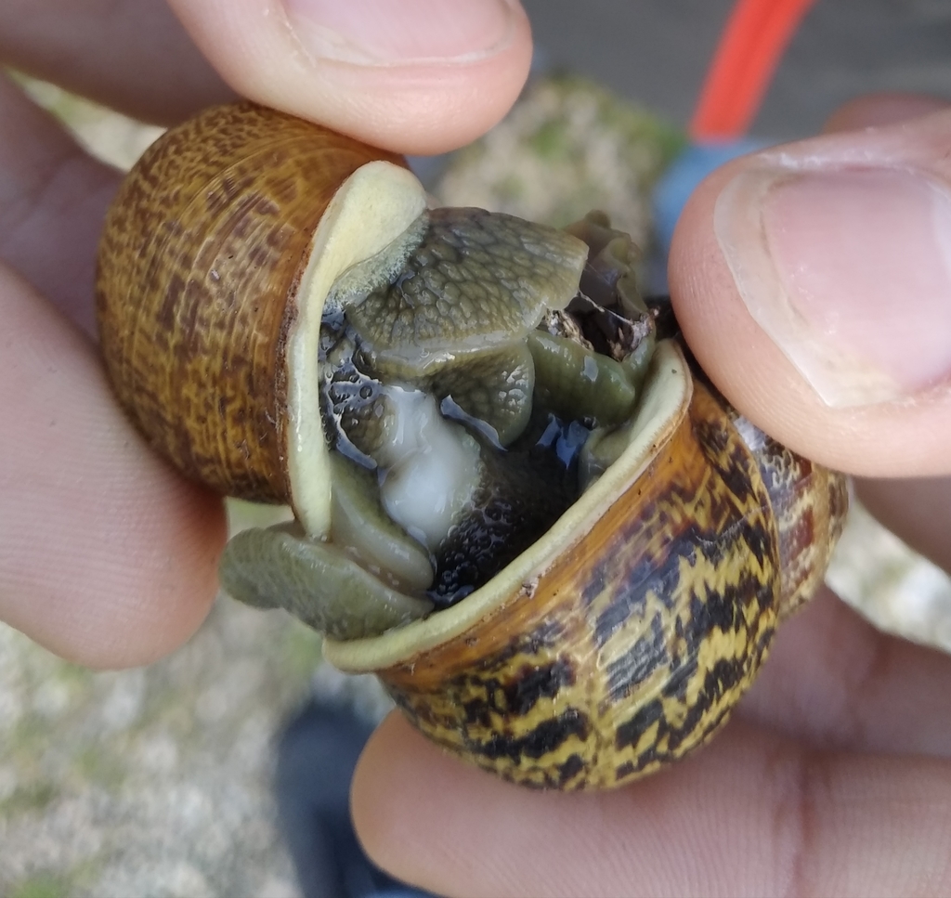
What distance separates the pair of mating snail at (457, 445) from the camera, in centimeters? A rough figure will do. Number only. 10
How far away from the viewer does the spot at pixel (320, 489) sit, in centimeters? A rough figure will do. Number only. 9
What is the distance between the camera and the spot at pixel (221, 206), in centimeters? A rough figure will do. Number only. 9
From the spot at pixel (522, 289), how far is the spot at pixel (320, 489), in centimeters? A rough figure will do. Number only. 2
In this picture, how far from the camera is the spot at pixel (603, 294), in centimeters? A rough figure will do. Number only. 10
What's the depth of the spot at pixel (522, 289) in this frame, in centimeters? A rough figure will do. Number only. 9
